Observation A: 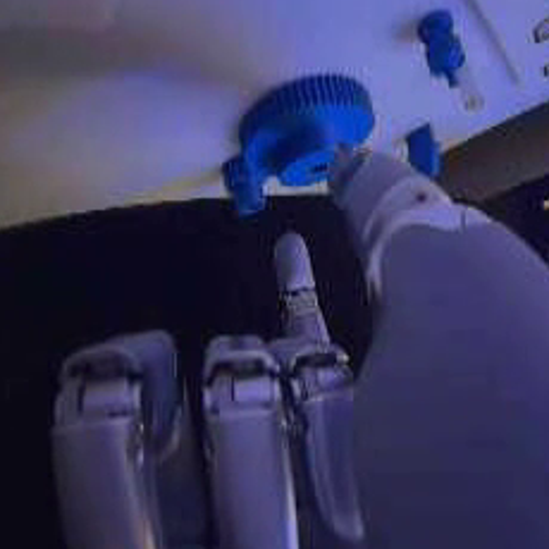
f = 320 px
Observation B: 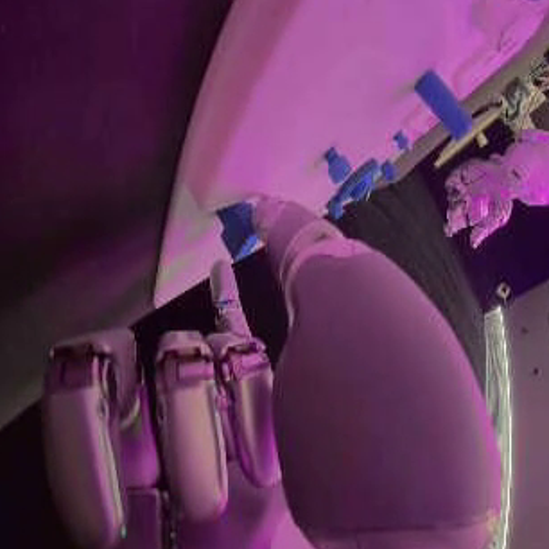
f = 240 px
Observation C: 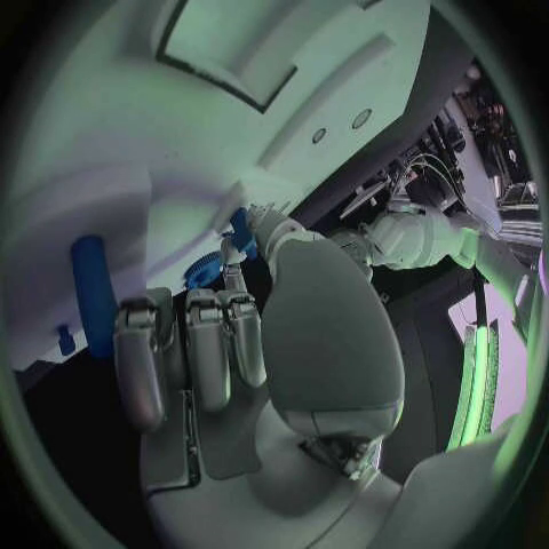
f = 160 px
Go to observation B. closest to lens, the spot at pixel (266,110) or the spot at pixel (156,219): the spot at pixel (266,110)
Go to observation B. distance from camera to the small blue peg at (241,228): 12 centimeters
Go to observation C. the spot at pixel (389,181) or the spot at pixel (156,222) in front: the spot at pixel (156,222)
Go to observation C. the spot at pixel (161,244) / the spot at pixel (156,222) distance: 3 centimeters
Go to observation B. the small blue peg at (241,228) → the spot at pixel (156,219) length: 4 centimeters
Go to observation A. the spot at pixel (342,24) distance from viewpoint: 9 centimeters
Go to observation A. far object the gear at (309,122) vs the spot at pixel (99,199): the spot at pixel (99,199)
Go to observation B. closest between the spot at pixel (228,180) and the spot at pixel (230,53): the spot at pixel (230,53)
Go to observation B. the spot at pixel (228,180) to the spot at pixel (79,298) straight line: 9 centimeters
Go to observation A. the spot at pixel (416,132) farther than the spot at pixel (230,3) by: 10 centimeters
